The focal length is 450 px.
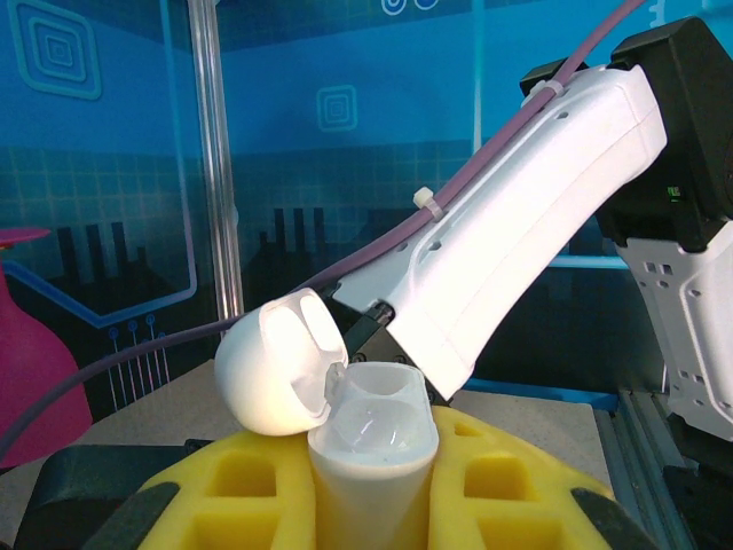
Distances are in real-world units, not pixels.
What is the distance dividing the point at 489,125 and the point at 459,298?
0.598 m

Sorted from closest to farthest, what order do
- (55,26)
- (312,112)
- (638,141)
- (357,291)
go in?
(357,291)
(638,141)
(55,26)
(312,112)

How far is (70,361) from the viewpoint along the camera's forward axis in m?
0.363

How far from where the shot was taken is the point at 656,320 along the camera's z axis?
1.065 ft

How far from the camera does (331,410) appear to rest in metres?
0.073

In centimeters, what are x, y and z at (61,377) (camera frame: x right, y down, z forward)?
(-24.1, 8.1, 34.8)

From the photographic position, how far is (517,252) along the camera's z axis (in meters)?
0.200

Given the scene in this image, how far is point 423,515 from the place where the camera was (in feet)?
0.221

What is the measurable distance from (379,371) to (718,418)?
380 mm

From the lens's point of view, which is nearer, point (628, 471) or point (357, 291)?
point (357, 291)

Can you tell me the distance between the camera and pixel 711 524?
39.8 cm

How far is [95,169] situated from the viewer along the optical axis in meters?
0.665

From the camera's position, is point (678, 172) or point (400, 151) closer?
point (678, 172)

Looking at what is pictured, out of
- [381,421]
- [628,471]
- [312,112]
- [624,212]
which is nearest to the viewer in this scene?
[381,421]

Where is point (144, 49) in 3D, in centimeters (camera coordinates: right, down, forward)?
(-37.0, -37.5, 73.7)

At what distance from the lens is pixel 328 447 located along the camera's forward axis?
6.6 cm

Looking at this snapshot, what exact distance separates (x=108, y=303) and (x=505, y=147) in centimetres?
67.7

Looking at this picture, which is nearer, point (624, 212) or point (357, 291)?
point (357, 291)

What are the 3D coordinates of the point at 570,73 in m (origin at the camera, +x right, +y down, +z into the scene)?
(0.108, -0.106, 0.234)

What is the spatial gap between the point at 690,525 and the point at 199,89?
95.8 cm

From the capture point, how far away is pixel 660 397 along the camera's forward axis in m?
0.674

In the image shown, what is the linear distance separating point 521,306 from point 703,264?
48.3 centimetres

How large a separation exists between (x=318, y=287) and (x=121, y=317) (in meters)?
0.617
